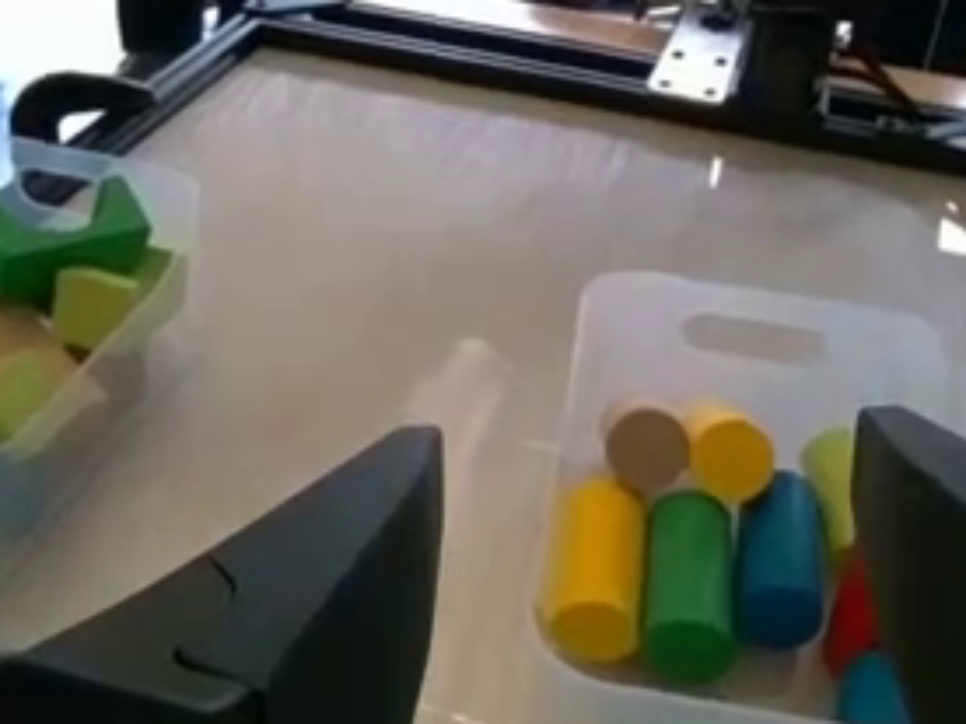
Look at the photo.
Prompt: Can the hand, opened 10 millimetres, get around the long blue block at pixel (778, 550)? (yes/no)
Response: No

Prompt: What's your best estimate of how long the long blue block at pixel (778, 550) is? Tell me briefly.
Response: Estimated 63 millimetres.

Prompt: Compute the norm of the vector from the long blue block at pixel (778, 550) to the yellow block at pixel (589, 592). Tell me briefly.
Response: It's about 69 millimetres.

